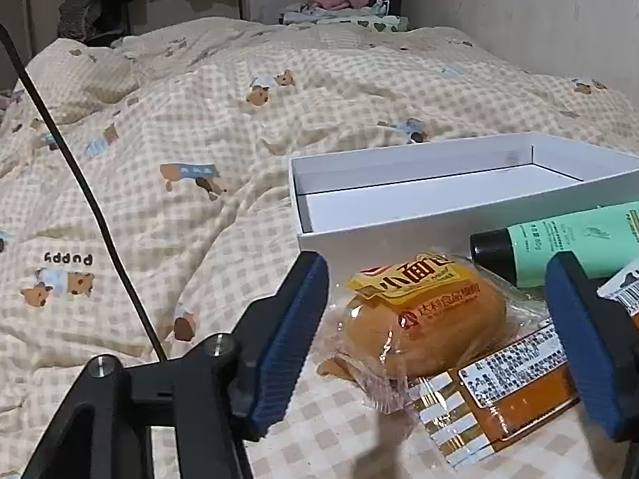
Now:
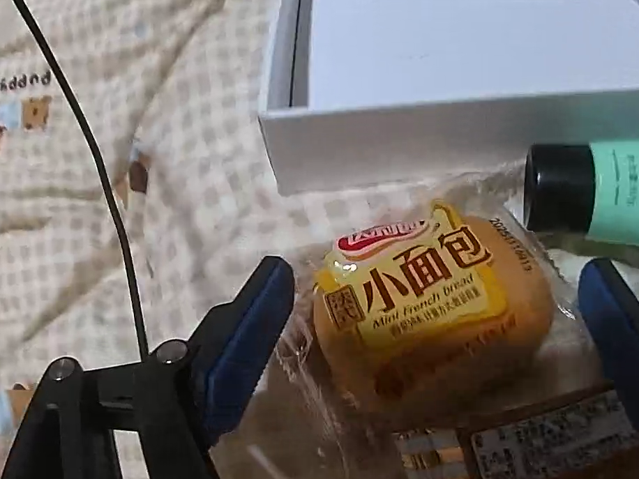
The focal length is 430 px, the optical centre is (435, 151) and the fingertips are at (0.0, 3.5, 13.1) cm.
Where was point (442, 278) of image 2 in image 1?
[430, 273]
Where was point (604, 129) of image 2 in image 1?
[516, 218]
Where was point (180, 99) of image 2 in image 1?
[217, 272]
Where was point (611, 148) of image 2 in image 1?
[520, 225]
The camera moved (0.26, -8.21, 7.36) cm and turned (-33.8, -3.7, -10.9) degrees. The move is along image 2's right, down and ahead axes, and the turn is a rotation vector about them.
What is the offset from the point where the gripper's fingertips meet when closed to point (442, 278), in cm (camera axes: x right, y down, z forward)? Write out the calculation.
Same point in image 1: (430, 273)
Lens distortion: small
With the camera's turn undone = (430, 273) rotated by (33.8, 3.7, 10.9) degrees = (460, 13)
Shift in y = 13 - 278 = -265 px
Pixels from centre = 13 - 151 = -138 px
Depth = (focal length × move down - pixels from centre × move ahead) / shift = (430 × (-8.21) - (-138) × 7.36) / (-265) = (-3530.3 - (-1015.68)) / (-265) = -2514.62 / (-265) = 9.5 cm
Right of the camera = (x - centre x) × depth / focal length = (442 - 435) × 9.5 / 430 = 0.2 cm
Down from the camera = (y - centre y) × depth / focal length = (278 - 151) × 9.5 / 430 = 2.8 cm
From the fingertips = (right, down, depth) - fingertips = (0.2, 2.8, 9.5) - (0.0, 3.5, 13.1) = (0.2, -0.7, -3.6) cm
Would the fingertips close on that exact spot? maybe
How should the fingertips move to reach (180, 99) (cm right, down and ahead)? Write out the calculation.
Same point in image 1: (217, 272)
Lens distortion: too large to triangulate
Estimated depth ≈ 21.1 cm
Right of the camera ≈ -14.4 cm
Down from the camera ≈ -3.0 cm
From the fingertips = (right, down, depth) - fingertips = (-14.4, -3.0, 21.1) - (0.0, 3.5, 13.1) = (-14.4, -6.5, 8.0) cm
Would the fingertips close on that exact spot? no
